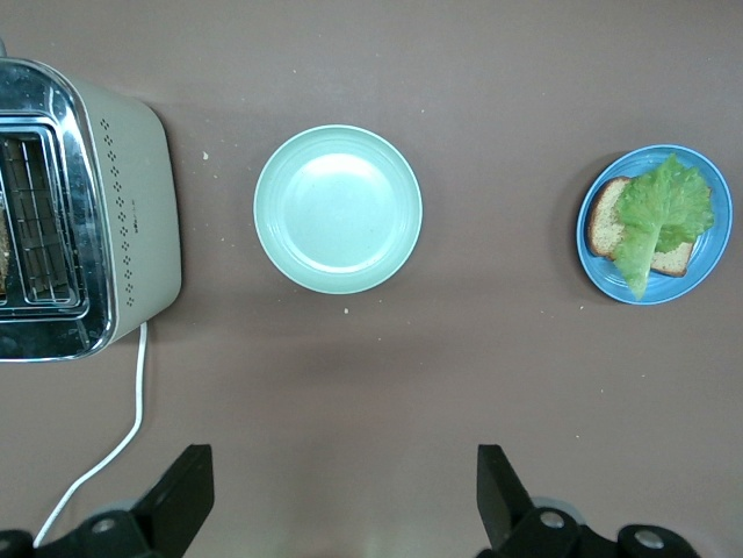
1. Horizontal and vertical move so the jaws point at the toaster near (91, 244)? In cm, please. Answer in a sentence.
The alignment correction needed for the toaster near (91, 244) in the gripper's own frame is 22.6cm left and 7.6cm up.
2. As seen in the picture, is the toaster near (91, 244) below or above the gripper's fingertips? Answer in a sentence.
In the picture, the toaster near (91, 244) is above the gripper's fingertips.
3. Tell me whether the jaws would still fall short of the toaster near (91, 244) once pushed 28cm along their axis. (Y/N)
N
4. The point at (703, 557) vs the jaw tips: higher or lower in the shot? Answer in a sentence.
The point at (703, 557) is lower in the shot.
